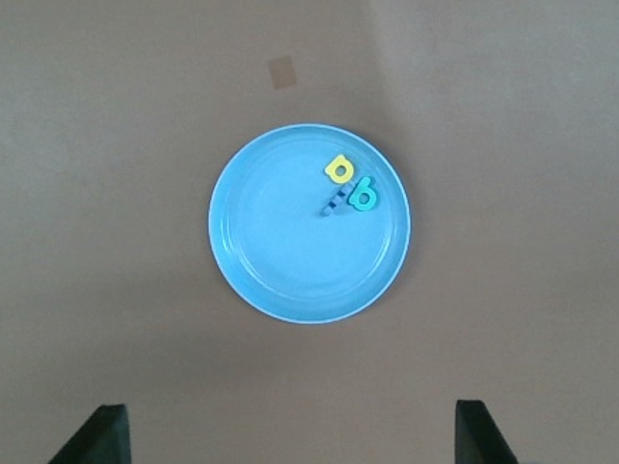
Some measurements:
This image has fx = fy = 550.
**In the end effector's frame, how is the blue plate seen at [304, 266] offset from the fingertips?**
0.6 inches to the left; 1.4 inches down; 15.6 inches forward

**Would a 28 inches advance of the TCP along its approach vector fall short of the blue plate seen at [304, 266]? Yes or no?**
No

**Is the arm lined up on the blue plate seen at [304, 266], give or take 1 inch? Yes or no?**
No

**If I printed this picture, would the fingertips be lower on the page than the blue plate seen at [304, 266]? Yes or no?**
Yes

